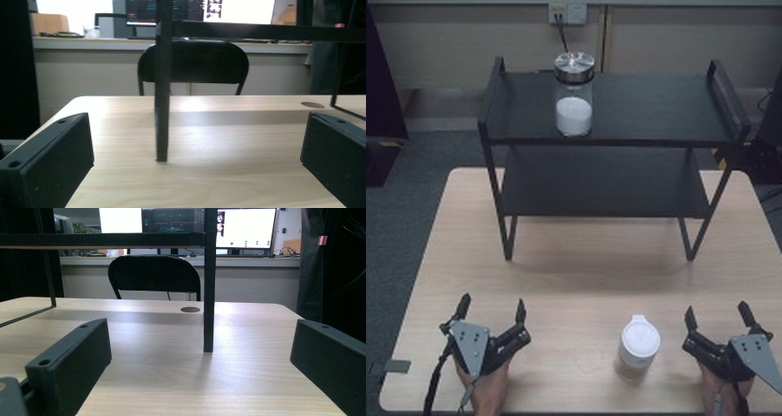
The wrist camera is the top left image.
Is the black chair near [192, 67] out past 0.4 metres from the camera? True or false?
True.
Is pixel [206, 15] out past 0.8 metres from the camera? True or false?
True.
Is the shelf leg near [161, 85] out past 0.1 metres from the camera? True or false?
True.
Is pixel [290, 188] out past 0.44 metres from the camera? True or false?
False.
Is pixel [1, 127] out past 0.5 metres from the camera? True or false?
True.
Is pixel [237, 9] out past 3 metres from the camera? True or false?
False.
